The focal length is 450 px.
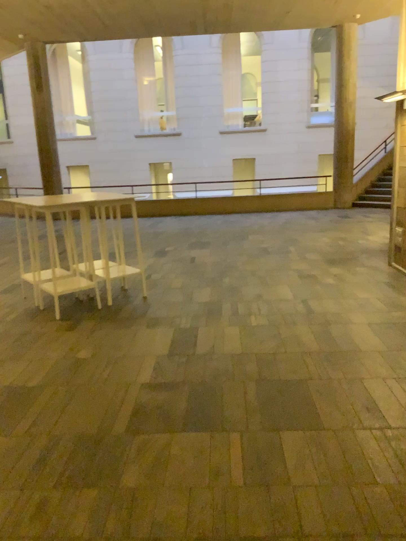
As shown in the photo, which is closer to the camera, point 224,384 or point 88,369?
point 224,384

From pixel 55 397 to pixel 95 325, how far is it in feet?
4.45

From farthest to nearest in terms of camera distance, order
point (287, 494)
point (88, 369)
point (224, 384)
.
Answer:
point (88, 369) > point (224, 384) > point (287, 494)

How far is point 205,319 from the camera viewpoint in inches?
175

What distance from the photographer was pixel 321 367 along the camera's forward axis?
131 inches

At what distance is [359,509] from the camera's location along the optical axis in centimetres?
199

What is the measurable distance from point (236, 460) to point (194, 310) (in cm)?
241

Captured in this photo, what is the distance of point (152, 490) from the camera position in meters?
2.17

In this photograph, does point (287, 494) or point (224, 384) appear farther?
point (224, 384)

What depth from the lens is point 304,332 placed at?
4.00 metres

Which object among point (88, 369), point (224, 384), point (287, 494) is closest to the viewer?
point (287, 494)

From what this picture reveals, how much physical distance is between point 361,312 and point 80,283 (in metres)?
2.91

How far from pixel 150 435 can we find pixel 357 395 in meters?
1.35

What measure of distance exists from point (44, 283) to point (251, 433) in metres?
3.14

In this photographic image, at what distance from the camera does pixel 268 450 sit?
2.42 metres

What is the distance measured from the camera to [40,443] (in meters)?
2.57

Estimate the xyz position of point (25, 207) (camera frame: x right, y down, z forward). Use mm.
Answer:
(-1726, -561, 4418)

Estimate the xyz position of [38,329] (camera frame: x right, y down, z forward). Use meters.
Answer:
(-1.58, 0.63, 4.36)

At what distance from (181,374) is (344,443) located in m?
1.29

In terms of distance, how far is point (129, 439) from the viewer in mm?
2574

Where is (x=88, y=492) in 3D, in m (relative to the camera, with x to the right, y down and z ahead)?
(-0.54, 1.10, 2.17)

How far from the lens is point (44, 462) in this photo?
2.41 meters

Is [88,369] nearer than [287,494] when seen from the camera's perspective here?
No
